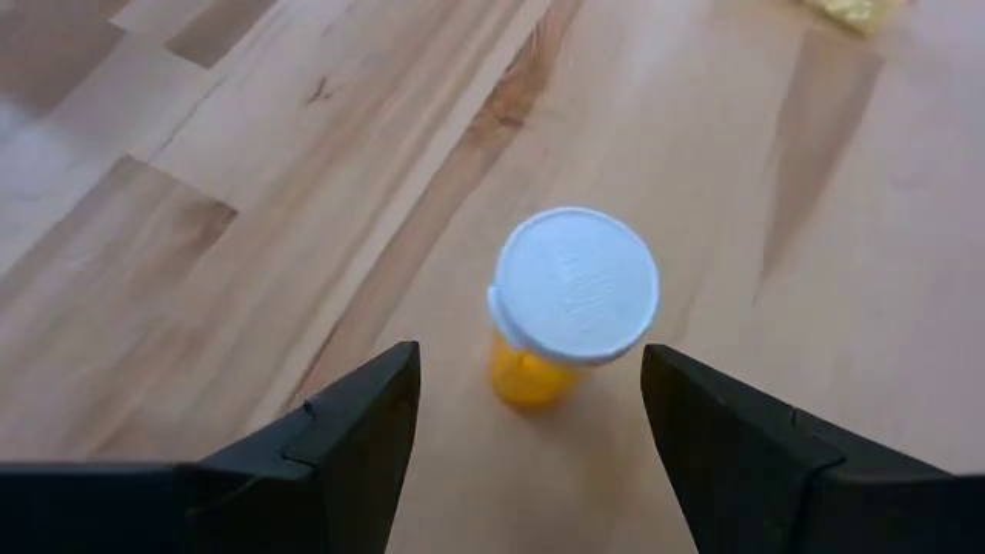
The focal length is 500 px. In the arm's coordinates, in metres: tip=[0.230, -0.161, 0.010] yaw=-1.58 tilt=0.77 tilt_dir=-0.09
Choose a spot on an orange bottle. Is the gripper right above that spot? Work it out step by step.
Orange bottle: pixel (562, 313)
Going straight down, the gripper lands at: (541, 367)
Offset right in the image: about -0.003 m
Offset up in the image: about -0.001 m
Image right, in the arm's axes = (cos(yaw), sin(yaw)) = (cos(-1.58), sin(-1.58)) = (-0.009, -1.000)
Image up, in the arm's axes = (-sin(yaw), cos(yaw)) = (1.000, -0.009)
Move = offset right * image right + offset up * image up = -0.003 * (-0.009, -1.000) + (-0.001) * (1.000, -0.009) = (-0.001, 0.003) m
Goal = tip + move = (0.230, -0.161) + (-0.001, 0.003) = (0.229, -0.158) m
Distance to move = sqrt((-0.001)^2 + 0.003^2) = 0.003 m
Lined up (within 0.02 m)? 0.003 < 0.02, so yes
